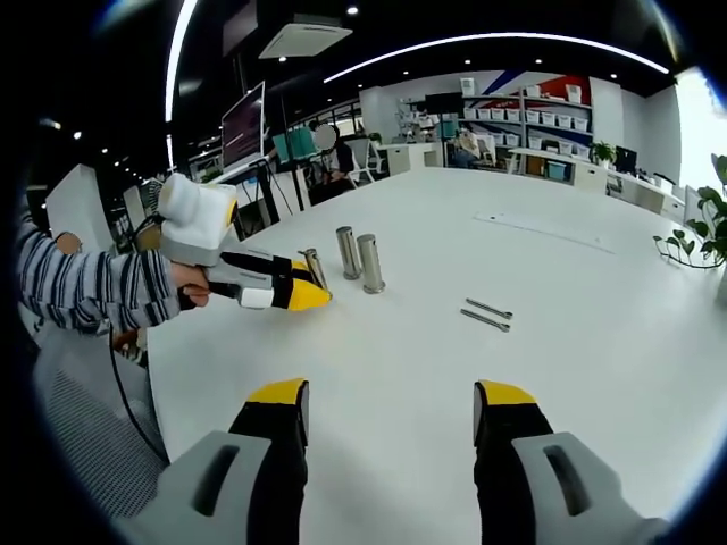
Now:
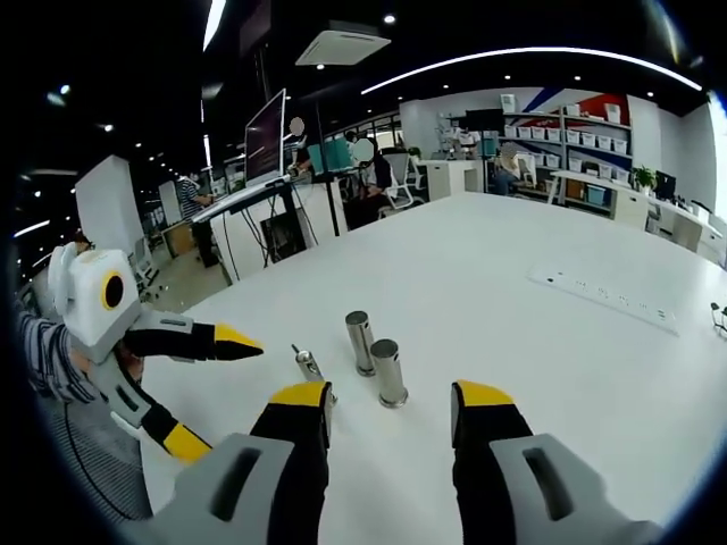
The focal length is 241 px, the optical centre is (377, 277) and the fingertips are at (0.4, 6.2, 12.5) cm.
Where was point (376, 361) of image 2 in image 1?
[360, 260]
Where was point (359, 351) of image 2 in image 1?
[347, 263]
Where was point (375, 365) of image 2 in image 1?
[359, 267]
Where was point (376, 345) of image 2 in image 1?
[359, 238]
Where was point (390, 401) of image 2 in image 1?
[371, 287]
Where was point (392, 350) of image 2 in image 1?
[370, 237]
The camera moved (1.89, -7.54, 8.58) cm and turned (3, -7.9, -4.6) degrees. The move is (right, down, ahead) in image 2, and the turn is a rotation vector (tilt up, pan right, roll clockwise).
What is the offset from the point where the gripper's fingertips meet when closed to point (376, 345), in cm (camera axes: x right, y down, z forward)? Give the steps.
In image 1: (359, 238)
Lens distortion: small
Without the rotation = (359, 238) rotated by (-3, 7.9, 4.6) degrees = (395, 251)
Parallax in y = 251 - 345 = -94 px
Pixels from centre = 251 - 277 = -26 px
Depth = (focal length × move down - pixels from centre × move ahead) / parallax = (241 × (-7.54) - (-26) × 8.58) / (-94) = (-1817.14 - (-223.08)) / (-94) = -1594.06 / (-94) = 17.0 cm
Right of the camera = (x - centre x) × depth / focal length = (376 - 377) × 17.0 / 241 = -0.1 cm
Down from the camera = (y - centre y) × depth / focal length = (345 - 277) × 17.0 / 241 = 4.8 cm
Offset = (right, down, depth) - fingertips = (-0.1, 4.8, 17.0) - (0.4, 6.2, 12.5) = (-0.5, -1.4, 4.5) cm
Between the fingers? no
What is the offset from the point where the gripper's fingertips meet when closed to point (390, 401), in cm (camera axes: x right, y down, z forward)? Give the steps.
In image 1: (371, 287)
Lens distortion: too large to triangulate
Estimated depth ≈ 17.9 cm
Right of the camera ≈ 1.0 cm
Down from the camera ≈ 10.1 cm
Offset = (right, down, depth) - fingertips = (1.0, 10.1, 17.9) - (0.4, 6.2, 12.5) = (0.6, 3.9, 5.4) cm
Between the fingers? no
